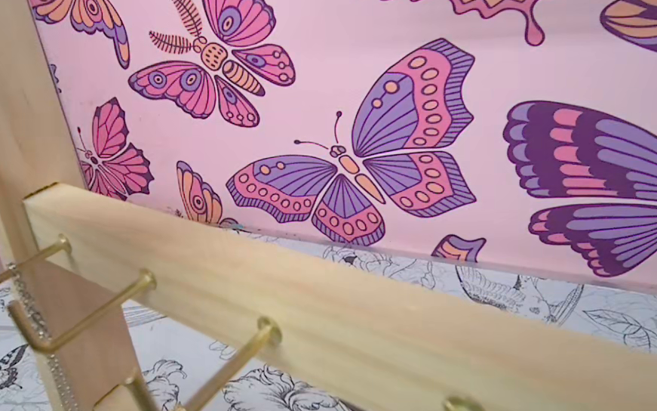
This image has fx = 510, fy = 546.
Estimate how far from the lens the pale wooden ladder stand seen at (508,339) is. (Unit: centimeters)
9.0cm
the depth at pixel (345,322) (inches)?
3.8in
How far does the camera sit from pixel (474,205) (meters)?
0.572m
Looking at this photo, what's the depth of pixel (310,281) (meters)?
0.107m
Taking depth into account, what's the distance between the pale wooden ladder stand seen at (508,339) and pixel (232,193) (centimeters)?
61.8cm
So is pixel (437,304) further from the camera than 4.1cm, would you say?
yes
